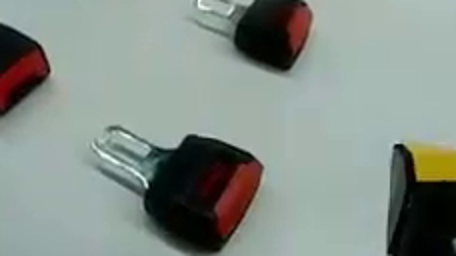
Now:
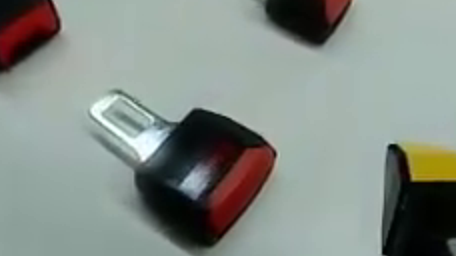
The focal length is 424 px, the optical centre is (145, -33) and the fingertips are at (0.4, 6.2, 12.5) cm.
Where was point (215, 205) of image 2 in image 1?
[219, 215]
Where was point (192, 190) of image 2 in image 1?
[198, 204]
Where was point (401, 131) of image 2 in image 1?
[380, 142]
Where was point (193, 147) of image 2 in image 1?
[192, 167]
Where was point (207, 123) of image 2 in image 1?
[201, 146]
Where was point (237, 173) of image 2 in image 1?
[233, 187]
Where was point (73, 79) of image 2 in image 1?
[67, 118]
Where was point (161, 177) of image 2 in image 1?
[167, 196]
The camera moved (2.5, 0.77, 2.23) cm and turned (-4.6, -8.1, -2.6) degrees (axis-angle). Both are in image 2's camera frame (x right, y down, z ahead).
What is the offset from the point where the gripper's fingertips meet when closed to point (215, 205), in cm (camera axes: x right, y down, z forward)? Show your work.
In image 1: (219, 215)
Lens distortion: noticeable, but triangulation still works here
Without the rotation = (219, 215) rotated by (4.6, 8.1, 2.6) degrees = (267, 183)
Shift in x = 267 - 215 = 52 px
Pixels from centre = 267 - 145 = 122 px
Depth = (focal length × move right - pixels from centre × move ahead) / shift = (424 × 2.5 - 122 × 2.23) / 52 = (1060 - 272.06) / 52 = 787.94 / 52 = 15.2 cm
Right of the camera ≈ 2.8 cm
Down from the camera ≈ 9.7 cm
Offset = (right, down, depth) - fingertips = (2.8, 9.7, 15.2) - (0.4, 6.2, 12.5) = (2.4, 3.5, 2.7) cm
Is that point where the fingertips would close? no
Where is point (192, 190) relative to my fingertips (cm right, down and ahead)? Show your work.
In image 1: (198, 204)
Lens distortion: noticeable, but triangulation still works here
Without the rotation = (198, 204) rotated by (4.6, 8.1, 2.6) degrees = (247, 170)
Shift in x = 247 - 192 = 55 px
Pixels from centre = 247 - 145 = 102 px
Depth = (focal length × move right - pixels from centre × move ahead) / shift = (424 × 2.5 - 102 × 2.23) / 55 = (1060 - 227.46) / 55 = 832.54 / 55 = 15.1 cm
Right of the camera ≈ 1.9 cm
Down from the camera ≈ 8.9 cm
Offset = (right, down, depth) - fingertips = (1.9, 8.9, 15.1) - (0.4, 6.2, 12.5) = (1.5, 2.7, 2.6) cm
Is that point where the fingertips would close? no
